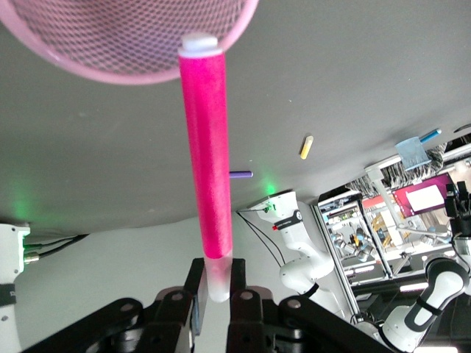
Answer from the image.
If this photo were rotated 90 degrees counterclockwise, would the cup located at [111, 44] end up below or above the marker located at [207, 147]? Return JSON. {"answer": "below"}
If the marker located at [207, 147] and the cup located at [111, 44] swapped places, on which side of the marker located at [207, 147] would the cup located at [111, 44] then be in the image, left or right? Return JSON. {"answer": "right"}
